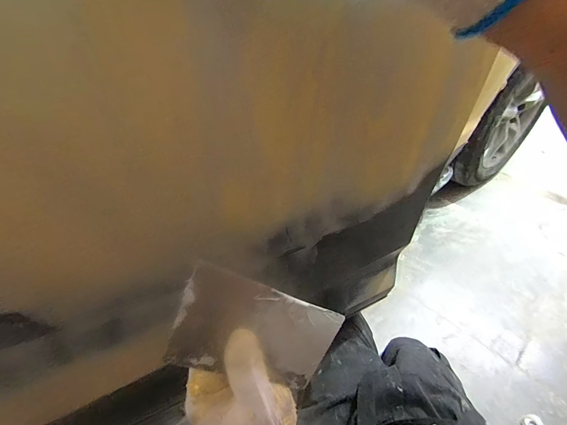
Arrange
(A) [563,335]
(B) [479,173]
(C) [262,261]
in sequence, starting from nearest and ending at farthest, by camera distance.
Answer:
(C) [262,261] → (A) [563,335] → (B) [479,173]

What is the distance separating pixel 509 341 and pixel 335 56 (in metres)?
1.15

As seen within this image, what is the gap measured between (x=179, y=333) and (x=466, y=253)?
1.37 m

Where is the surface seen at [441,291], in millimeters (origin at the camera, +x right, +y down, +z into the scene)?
(594, 297, 1100)

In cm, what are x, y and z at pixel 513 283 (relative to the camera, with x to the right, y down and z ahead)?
(89.2, 27.7, 113.9)

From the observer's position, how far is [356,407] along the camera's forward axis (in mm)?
549

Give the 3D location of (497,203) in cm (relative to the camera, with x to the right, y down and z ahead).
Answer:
(114.4, -4.9, 156.9)

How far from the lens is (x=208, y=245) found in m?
0.31

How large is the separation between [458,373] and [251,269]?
3.088 feet

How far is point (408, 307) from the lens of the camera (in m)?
1.06

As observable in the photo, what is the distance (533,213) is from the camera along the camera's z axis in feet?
4.60

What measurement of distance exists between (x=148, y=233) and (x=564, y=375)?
4.161 feet

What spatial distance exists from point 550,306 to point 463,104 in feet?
3.81

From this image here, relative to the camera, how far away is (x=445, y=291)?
43.24 inches

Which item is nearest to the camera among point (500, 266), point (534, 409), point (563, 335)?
point (534, 409)

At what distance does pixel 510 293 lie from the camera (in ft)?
3.60

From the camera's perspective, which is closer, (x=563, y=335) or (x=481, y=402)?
(x=481, y=402)

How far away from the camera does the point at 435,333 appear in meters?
1.00

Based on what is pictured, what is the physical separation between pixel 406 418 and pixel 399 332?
487mm

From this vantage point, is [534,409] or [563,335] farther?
[563,335]

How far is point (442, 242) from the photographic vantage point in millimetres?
1301

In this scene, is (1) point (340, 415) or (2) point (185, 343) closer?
(2) point (185, 343)

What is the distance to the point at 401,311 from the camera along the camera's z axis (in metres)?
1.05
